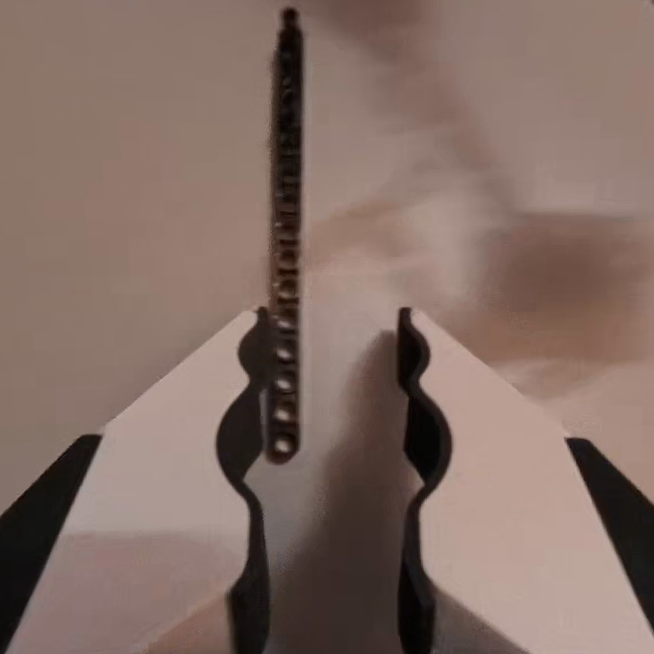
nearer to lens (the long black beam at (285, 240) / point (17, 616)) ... point (17, 616)
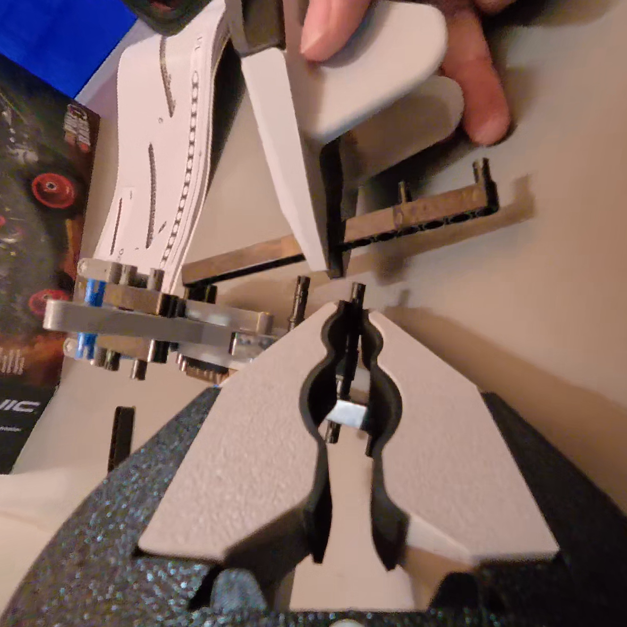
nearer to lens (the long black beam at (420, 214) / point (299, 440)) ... point (299, 440)
